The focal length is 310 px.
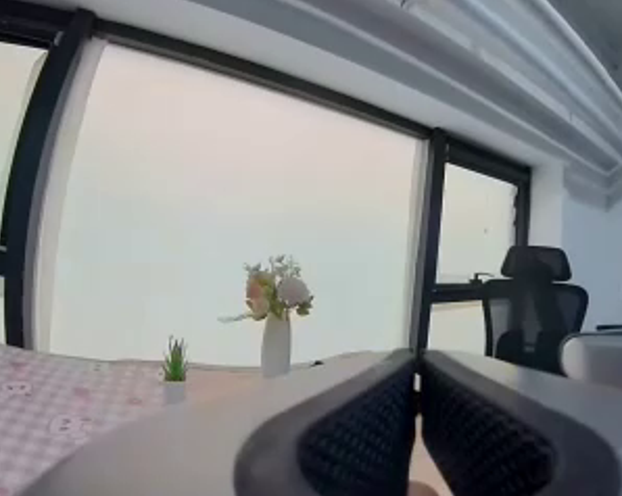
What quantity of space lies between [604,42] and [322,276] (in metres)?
3.180

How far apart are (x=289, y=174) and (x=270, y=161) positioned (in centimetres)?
9.4

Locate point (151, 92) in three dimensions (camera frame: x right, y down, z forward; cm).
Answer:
(-64.9, -56.4, 114.8)

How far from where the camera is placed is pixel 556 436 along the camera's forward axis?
0.047 m

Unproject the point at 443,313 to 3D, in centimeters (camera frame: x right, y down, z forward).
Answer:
(70.4, 38.3, 163.3)

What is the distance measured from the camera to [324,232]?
1.424 metres

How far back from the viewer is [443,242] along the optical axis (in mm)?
1626

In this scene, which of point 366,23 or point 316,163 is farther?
point 316,163

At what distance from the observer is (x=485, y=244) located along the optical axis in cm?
175.2

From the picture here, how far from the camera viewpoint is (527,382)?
0.229 ft

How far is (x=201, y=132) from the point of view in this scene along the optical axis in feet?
4.023

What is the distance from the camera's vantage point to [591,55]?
2.696ft

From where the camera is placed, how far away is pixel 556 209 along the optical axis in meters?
1.617

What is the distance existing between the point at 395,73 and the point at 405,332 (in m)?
1.250

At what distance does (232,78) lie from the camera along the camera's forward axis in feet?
4.015

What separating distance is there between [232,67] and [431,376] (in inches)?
53.36

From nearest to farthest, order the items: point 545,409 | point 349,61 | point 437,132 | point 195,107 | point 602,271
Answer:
point 545,409, point 349,61, point 195,107, point 437,132, point 602,271

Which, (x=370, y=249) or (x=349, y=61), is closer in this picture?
(x=349, y=61)

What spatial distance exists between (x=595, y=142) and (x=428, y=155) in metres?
1.410

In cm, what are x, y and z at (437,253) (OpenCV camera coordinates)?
(64.3, 4.0, 155.0)

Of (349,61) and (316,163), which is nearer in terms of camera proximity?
(349,61)

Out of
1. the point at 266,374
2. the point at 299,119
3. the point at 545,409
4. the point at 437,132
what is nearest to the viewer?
the point at 545,409

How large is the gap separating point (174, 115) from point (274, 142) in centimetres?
41.2
